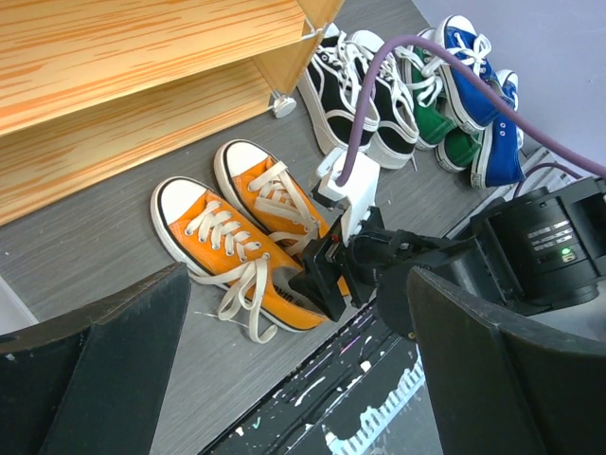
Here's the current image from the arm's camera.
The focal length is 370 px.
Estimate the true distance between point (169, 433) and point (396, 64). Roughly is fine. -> 643 mm.
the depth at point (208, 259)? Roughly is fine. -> 415 mm.
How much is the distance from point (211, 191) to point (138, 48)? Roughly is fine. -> 165 mm.
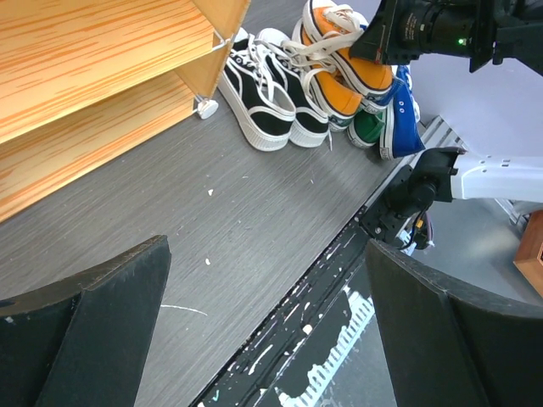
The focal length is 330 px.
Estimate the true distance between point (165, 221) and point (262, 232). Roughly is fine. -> 146 mm.
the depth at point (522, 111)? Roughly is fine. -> 685 mm.
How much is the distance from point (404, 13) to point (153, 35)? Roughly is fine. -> 309 mm.
